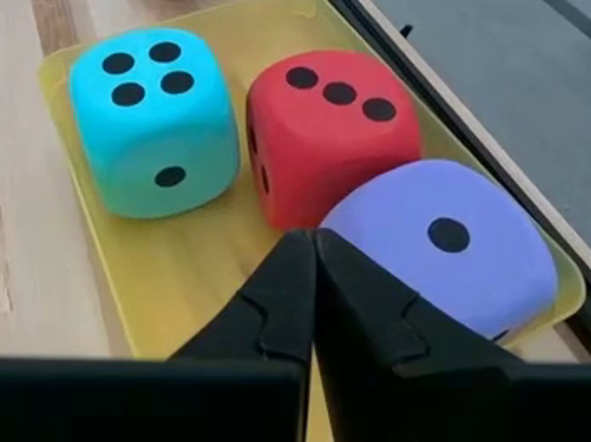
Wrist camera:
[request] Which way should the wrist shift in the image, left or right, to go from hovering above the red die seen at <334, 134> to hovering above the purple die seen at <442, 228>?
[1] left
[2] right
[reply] [2]
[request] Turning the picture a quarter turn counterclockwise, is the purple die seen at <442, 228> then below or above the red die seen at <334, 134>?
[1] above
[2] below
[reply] [1]
